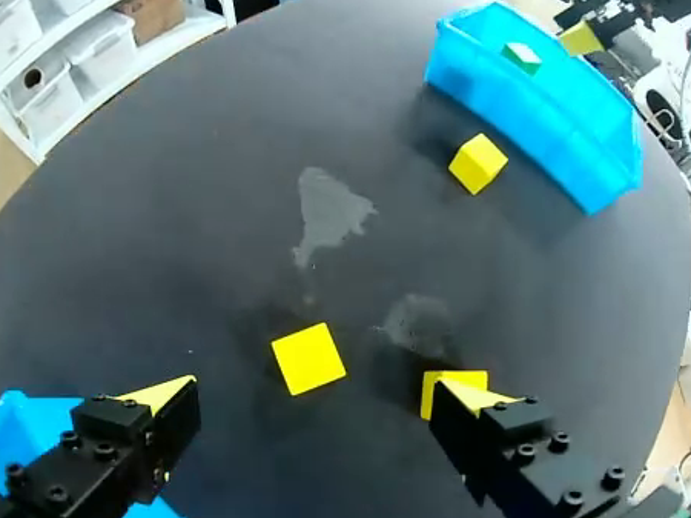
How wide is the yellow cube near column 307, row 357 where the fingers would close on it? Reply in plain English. Around 0.031 metres across.
